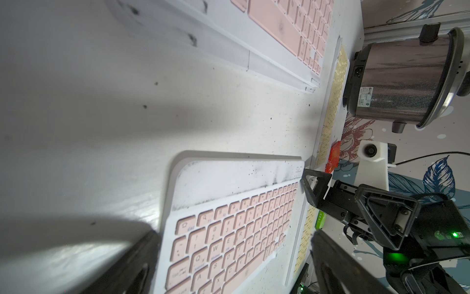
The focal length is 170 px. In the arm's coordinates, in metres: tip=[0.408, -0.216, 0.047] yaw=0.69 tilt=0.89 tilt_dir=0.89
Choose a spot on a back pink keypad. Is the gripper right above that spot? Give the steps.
Back pink keypad: at (227, 238)
Going straight down, the gripper lands at: (202, 214)
Error right in the picture: about 0.023 m
Error up in the picture: about -0.038 m
Picture right, in the arm's axes = (cos(yaw), sin(yaw)) = (cos(0.69), sin(0.69)) = (0.771, 0.637)
Picture up, in the arm's axes = (-sin(yaw), cos(yaw)) = (-0.637, 0.771)
Move = error right * picture right + error up * picture up = 0.023 * (0.771, 0.637) + (-0.038) * (-0.637, 0.771) = (0.042, -0.015) m
Goal = tip + move = (0.408, -0.216) + (0.042, -0.015) = (0.450, -0.231) m
Distance to move = sqrt(0.042^2 + (-0.015)^2) = 0.045 m
Lined up (within 0.02 m)? 0.045 >= 0.02, so no
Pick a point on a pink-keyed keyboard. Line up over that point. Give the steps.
Pink-keyed keyboard: at (296, 21)
Going straight down, the gripper lands at: (202, 214)
Error right in the picture: about 0.108 m
Error up in the picture: about 0.128 m
Picture right, in the arm's axes = (cos(yaw), sin(yaw)) = (cos(0.69), sin(0.69)) = (0.771, 0.637)
Picture up, in the arm's axes = (-sin(yaw), cos(yaw)) = (-0.637, 0.771)
Move = error right * picture right + error up * picture up = 0.108 * (0.771, 0.637) + 0.128 * (-0.637, 0.771) = (0.002, 0.167) m
Goal = tip + move = (0.408, -0.216) + (0.002, 0.167) = (0.410, -0.049) m
Distance to move = sqrt(0.002^2 + 0.167^2) = 0.167 m
Already lined up (within 0.02 m)? 0.167 >= 0.02, so no
